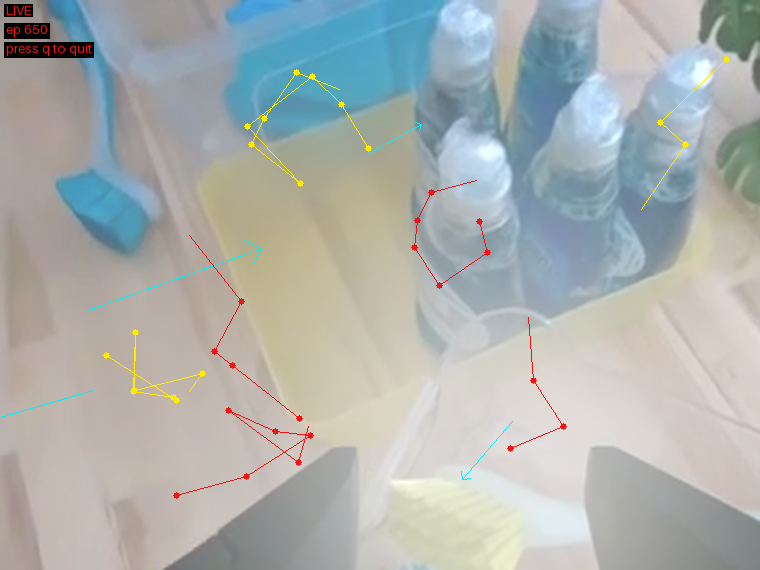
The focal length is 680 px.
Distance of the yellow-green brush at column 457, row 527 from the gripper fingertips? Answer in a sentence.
Measured at the fingertips, my distance to the yellow-green brush at column 457, row 527 is 177 millimetres.
